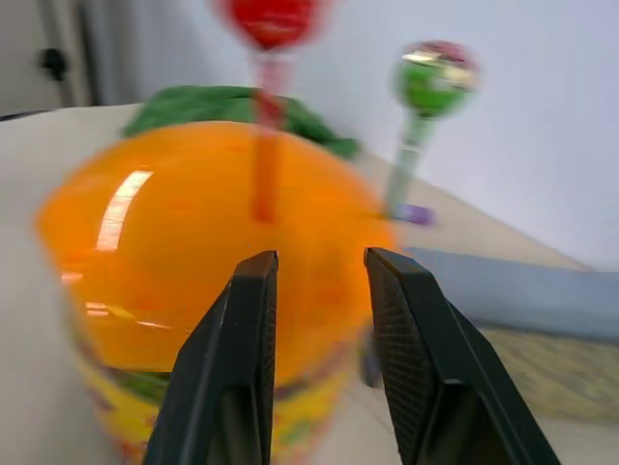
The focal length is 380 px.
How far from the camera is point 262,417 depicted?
0.060m

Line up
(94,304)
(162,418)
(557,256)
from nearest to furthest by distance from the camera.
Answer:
(162,418) → (94,304) → (557,256)

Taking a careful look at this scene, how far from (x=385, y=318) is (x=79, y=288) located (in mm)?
91

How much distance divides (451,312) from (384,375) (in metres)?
0.024

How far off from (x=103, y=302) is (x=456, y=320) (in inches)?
3.88

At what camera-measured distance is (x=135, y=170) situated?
0.135 metres

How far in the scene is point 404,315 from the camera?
0.233ft

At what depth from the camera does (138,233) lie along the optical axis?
0.121m

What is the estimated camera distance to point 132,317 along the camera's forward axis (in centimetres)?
11.1

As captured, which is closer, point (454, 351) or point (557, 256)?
point (454, 351)

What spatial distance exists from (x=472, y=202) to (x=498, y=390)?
1.624 ft

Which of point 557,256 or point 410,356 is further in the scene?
point 557,256

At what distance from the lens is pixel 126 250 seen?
11.9 cm

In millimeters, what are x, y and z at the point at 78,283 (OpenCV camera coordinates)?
(-69, 16, 115)

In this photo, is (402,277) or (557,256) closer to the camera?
(402,277)

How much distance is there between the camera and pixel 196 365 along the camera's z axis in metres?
0.061

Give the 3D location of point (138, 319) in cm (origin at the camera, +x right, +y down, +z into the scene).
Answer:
(-4.8, 2.5, 11.1)

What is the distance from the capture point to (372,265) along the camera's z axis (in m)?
0.096

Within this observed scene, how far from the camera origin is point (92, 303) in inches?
4.45

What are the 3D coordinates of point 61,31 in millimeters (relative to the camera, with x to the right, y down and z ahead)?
(-547, -451, 849)

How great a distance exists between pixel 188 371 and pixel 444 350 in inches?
1.64

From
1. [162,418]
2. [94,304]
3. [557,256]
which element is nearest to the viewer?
[162,418]
